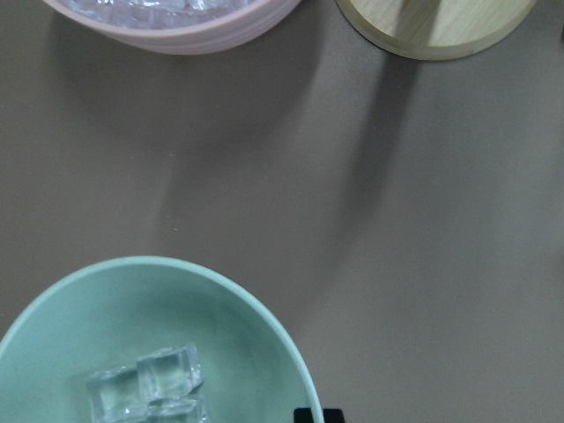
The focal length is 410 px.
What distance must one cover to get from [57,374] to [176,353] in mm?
52

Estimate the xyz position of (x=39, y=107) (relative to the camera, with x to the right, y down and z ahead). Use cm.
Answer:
(-18.0, -7.6, 30.1)

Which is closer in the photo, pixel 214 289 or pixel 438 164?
pixel 214 289

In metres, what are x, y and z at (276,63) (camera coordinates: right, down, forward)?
(-0.005, -0.104, 0.290)

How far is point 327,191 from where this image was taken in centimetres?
28.3

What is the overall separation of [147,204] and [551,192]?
277 millimetres

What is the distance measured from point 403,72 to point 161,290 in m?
0.214

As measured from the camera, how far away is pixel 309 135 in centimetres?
28.6

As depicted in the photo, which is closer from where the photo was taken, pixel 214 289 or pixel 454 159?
pixel 214 289

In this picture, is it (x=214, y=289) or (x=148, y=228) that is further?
(x=148, y=228)

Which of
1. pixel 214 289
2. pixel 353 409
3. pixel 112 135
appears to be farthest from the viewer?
pixel 112 135

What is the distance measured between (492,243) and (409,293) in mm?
65

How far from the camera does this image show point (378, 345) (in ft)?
0.904

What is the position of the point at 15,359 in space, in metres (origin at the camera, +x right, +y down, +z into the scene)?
(-0.108, 0.060, 0.163)

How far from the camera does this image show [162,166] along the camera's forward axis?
29.2 centimetres

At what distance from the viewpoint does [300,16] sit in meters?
0.290

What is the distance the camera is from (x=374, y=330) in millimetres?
276

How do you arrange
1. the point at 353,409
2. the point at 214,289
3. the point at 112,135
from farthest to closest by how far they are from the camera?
the point at 112,135
the point at 353,409
the point at 214,289

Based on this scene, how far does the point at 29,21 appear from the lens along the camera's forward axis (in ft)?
0.998

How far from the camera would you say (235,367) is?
20.5 cm

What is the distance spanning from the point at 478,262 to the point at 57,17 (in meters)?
0.350

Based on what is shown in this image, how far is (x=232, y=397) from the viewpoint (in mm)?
203

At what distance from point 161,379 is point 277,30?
23.6 centimetres
